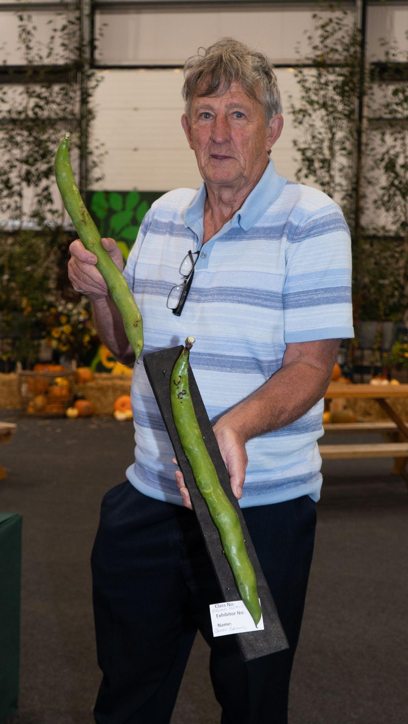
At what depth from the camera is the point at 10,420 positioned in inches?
299

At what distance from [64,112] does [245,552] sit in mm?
9541

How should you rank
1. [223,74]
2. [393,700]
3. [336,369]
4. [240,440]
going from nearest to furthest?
1. [240,440]
2. [223,74]
3. [393,700]
4. [336,369]

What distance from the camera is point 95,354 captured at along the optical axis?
9318 millimetres

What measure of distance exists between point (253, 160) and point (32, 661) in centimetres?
174

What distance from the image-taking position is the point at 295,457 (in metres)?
1.37

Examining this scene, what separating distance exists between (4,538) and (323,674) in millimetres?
1008

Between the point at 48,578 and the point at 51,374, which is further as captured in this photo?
the point at 51,374

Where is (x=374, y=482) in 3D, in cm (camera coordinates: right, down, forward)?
(102, 72, 528)

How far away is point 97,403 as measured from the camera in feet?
26.7

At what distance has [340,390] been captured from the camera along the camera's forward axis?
15.4ft

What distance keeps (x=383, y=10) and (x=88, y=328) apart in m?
4.93

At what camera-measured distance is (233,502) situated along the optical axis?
37.7 inches

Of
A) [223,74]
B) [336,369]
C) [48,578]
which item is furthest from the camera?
[336,369]

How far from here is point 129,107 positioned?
1012 cm

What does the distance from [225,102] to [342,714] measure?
159 cm

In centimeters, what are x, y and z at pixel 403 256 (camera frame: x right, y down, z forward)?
(213, -112, 961)

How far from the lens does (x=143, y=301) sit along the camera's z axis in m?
1.42

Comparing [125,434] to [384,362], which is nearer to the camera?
[125,434]

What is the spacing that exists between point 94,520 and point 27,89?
6748 mm

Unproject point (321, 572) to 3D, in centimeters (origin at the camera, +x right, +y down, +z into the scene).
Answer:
(46, 82, 344)

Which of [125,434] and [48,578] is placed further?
[125,434]

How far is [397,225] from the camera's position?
9.94 metres
